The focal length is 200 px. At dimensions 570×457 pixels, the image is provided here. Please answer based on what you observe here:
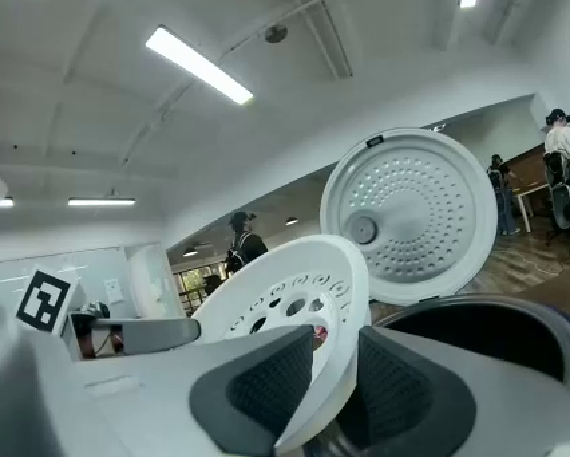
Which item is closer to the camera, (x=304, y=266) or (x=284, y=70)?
(x=304, y=266)

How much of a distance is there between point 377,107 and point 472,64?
164.0 centimetres

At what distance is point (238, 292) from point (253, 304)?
26 millimetres

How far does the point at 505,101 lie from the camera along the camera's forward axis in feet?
4.637

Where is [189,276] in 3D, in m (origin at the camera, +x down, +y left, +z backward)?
(1.199, 2.463, -5.090)

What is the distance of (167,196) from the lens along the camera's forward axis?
4703mm

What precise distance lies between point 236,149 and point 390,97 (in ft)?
8.817

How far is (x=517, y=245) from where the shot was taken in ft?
5.596

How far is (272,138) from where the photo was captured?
323.5 cm

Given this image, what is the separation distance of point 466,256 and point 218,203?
4026 mm

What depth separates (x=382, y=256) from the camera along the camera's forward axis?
285 mm

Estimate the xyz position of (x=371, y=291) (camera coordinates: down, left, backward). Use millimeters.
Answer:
(99, -130, -284)

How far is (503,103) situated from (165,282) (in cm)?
746.9

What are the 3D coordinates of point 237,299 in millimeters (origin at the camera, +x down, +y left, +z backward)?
(87, 61, -249)

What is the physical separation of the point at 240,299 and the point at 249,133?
3665 mm

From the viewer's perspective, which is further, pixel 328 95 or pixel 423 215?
pixel 328 95

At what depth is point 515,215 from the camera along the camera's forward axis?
7.123ft

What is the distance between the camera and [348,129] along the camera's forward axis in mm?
2633

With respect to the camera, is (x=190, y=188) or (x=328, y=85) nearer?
(x=328, y=85)

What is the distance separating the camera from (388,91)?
2288 mm

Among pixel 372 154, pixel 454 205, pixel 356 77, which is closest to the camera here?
pixel 454 205

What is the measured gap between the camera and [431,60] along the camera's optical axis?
1898 millimetres

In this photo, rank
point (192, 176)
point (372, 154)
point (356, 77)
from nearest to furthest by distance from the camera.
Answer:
point (372, 154)
point (356, 77)
point (192, 176)
